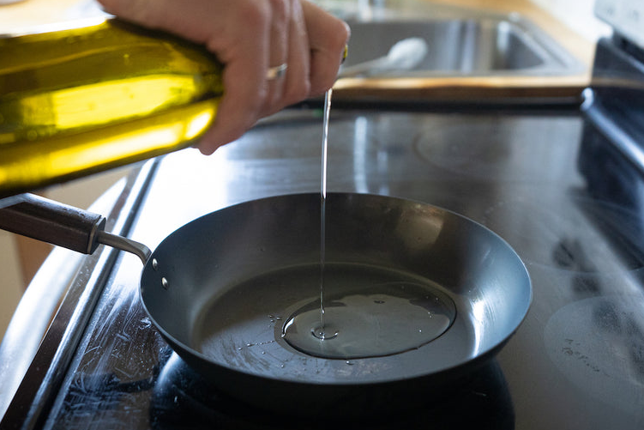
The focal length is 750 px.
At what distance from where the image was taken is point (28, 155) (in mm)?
406

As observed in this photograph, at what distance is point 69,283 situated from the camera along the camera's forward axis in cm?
60

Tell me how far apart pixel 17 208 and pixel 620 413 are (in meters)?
0.41

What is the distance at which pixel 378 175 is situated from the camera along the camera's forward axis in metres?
0.79

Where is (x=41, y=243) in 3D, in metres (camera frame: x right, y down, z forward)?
(-0.54, 0.05, 1.46)

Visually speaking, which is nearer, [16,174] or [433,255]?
[16,174]

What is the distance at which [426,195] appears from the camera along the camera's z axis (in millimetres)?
739

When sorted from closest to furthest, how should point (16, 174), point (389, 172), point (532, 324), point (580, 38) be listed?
1. point (16, 174)
2. point (532, 324)
3. point (389, 172)
4. point (580, 38)

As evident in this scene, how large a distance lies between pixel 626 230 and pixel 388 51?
0.93 metres

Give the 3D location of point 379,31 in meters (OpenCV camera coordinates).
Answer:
(0.12, -0.38, 1.52)

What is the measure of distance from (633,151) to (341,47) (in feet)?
1.54

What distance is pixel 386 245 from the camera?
620 millimetres

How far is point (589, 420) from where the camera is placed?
0.43 meters

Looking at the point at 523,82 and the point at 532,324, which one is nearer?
the point at 532,324

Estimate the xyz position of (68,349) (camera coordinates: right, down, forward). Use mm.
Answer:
(-164, 87, 488)

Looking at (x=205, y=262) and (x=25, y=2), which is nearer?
(x=205, y=262)

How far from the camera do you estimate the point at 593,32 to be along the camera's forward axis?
1296 mm

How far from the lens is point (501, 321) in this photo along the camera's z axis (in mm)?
498

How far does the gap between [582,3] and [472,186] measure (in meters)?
0.74

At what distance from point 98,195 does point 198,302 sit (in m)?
0.94

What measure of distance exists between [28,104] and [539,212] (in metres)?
0.48

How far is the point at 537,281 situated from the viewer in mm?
585

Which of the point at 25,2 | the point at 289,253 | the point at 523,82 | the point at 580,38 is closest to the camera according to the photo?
the point at 289,253
